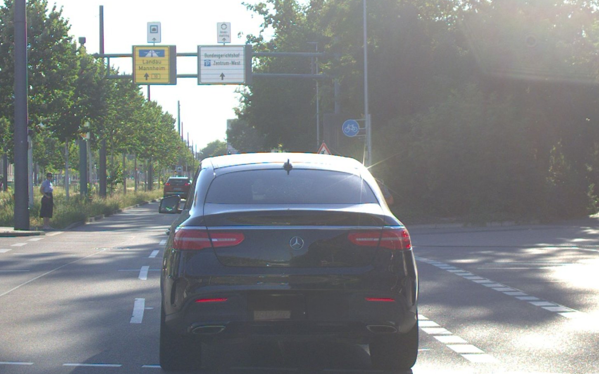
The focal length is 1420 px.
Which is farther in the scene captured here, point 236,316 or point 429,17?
point 429,17

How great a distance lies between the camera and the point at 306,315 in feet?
32.4

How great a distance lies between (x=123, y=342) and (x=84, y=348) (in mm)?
553

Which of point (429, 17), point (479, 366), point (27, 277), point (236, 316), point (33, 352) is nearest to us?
point (236, 316)

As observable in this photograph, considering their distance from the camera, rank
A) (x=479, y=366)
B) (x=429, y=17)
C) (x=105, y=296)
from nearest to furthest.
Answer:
(x=479, y=366)
(x=105, y=296)
(x=429, y=17)

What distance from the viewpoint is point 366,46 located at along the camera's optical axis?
5366cm

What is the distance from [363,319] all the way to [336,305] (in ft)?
0.71

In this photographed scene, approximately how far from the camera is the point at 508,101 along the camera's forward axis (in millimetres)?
45207

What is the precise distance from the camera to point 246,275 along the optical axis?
9.88m

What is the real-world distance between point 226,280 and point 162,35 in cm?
5176

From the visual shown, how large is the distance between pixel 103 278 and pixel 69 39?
25704 millimetres

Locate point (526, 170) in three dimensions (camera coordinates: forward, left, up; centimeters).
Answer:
(4498, -717, 53)

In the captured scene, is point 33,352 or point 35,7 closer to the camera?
point 33,352

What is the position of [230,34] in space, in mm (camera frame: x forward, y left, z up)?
(61072, 2973, 6552)

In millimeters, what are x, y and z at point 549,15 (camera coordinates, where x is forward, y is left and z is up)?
(48920, -8582, 5863)

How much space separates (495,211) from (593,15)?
15709mm

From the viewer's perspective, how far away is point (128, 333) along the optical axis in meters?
13.9

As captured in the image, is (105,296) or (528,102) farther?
(528,102)

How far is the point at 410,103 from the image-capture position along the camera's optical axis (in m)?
51.1

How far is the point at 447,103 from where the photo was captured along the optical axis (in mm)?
50405

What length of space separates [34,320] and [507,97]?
104 ft

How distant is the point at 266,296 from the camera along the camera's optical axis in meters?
9.83

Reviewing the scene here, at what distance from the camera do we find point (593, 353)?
12610 mm
